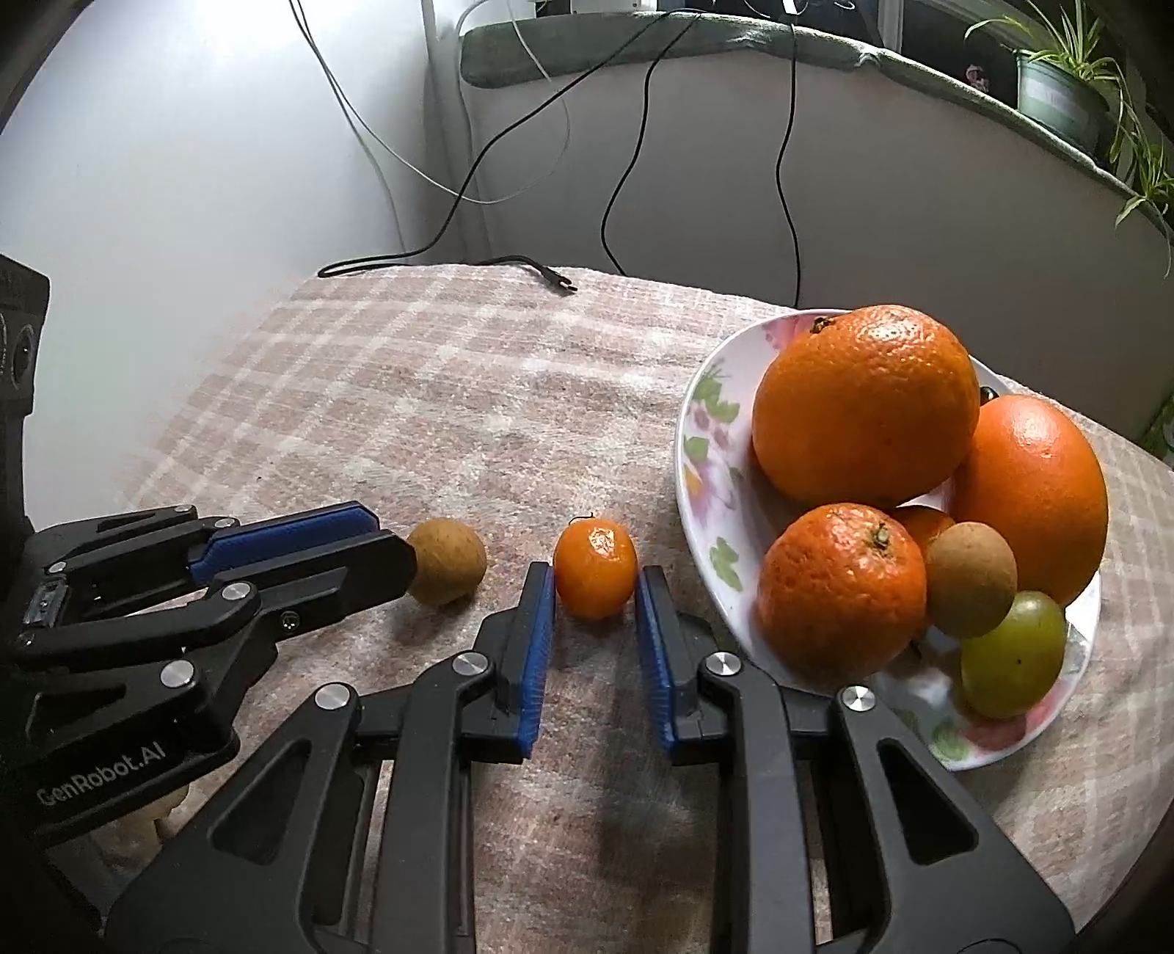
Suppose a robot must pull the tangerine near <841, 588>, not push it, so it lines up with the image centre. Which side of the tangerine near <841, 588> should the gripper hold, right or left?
left

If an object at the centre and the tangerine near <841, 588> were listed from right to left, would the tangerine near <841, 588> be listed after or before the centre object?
before

